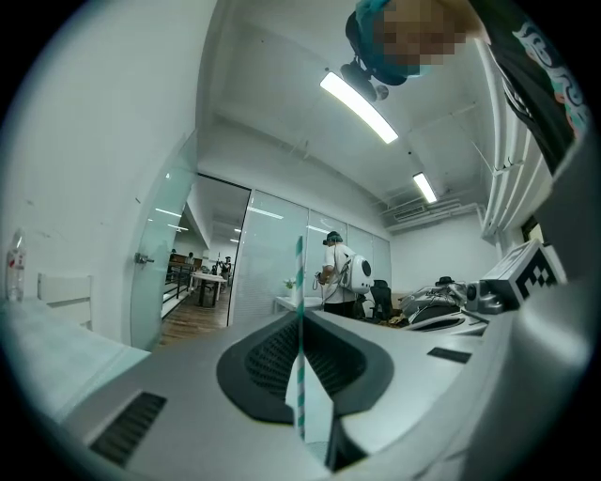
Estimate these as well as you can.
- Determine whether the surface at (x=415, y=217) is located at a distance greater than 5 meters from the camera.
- nope
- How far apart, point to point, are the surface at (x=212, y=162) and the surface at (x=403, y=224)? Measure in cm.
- Estimated: 503.3 centimeters.
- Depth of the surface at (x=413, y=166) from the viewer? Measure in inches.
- Looks like 95.0 inches.
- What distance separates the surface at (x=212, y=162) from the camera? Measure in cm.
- It's about 184.3 centimeters away.
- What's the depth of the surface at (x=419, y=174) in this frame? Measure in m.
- I'd estimate 1.908 meters.
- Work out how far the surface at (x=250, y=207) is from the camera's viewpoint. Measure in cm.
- Somewhere near 205.5 centimeters.
